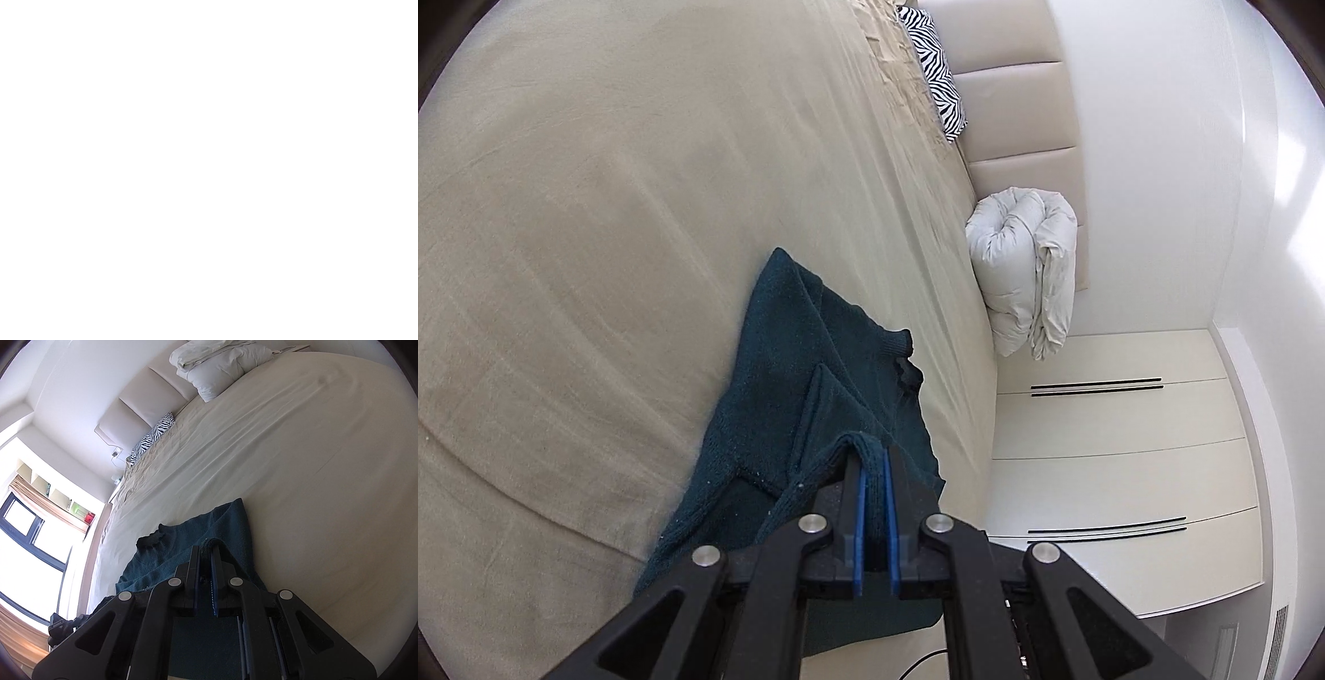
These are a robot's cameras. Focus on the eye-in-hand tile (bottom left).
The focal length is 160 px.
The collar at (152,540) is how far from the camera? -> About 40.2 centimetres.
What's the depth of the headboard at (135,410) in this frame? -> About 129.9 centimetres.
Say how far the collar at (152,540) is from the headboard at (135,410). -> About 148.2 centimetres.
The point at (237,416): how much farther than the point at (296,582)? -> About 31.4 centimetres.
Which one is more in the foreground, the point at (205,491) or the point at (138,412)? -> The point at (205,491).
